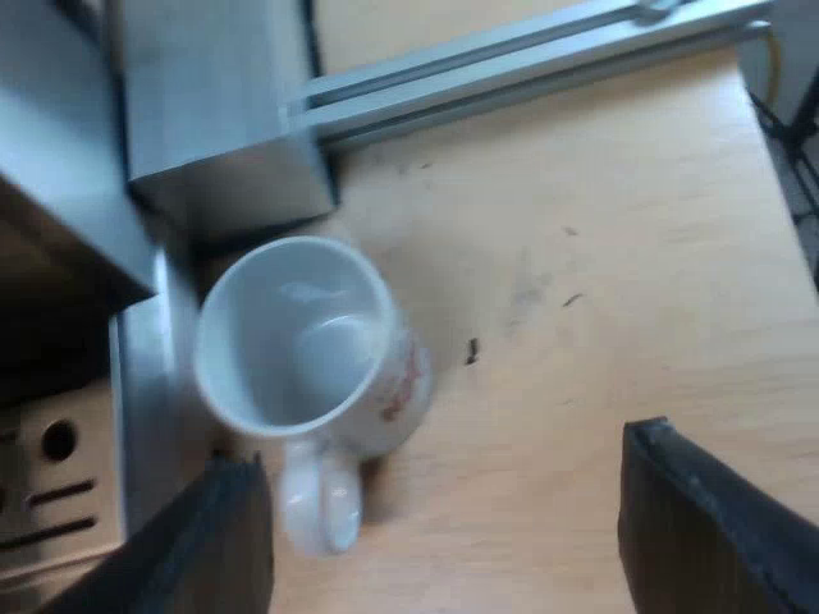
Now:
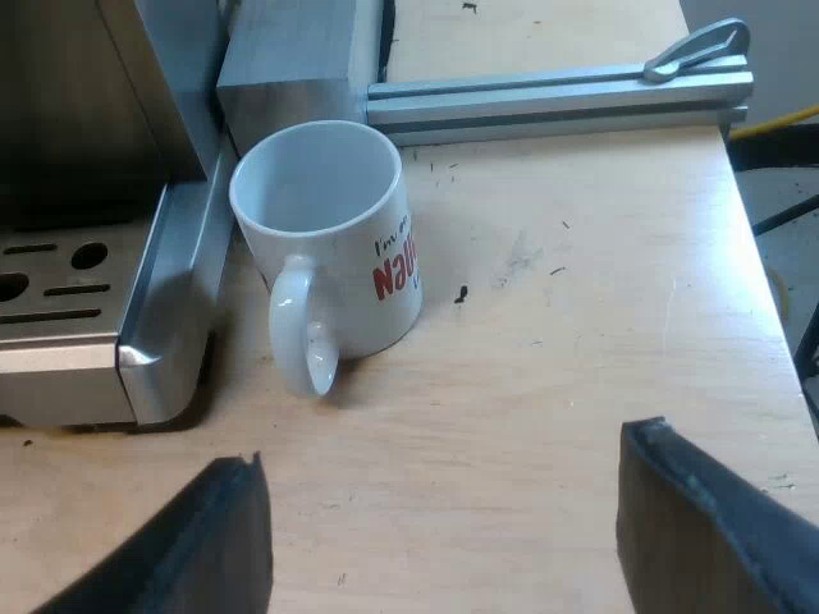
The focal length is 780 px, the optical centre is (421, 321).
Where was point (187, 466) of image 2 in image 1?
out of view
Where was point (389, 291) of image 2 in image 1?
[399, 410]
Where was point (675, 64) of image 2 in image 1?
out of view
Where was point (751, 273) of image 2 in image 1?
[794, 268]
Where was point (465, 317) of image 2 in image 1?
[481, 383]
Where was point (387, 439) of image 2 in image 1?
[431, 553]
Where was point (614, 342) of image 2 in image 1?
[652, 390]
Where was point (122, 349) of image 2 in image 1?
hidden
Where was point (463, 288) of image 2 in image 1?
[472, 343]
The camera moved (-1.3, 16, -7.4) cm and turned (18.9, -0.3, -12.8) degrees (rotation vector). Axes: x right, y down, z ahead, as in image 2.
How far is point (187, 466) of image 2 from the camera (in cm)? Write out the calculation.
Match in image 1: out of view, so can't triangulate
Estimated depth ~ 38.6 cm
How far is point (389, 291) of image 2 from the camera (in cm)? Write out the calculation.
Match in image 1: (399, 410)
Lens distortion: small
With the camera's turn undone = (399, 410) rotated by (-18.9, 0.3, 12.8) degrees = (349, 681)
Shift in y = 681 - 291 = 390 px
Pixels from centre = 681 - 321 = 360 px
Depth = (focal length * move down - pixels from centre * move ahead) / shift = (780 * 16 - 360 * (-7.4)) / 390 = (12480 - (-2664)) / 390 = 15144 / 390 = 38.8 cm
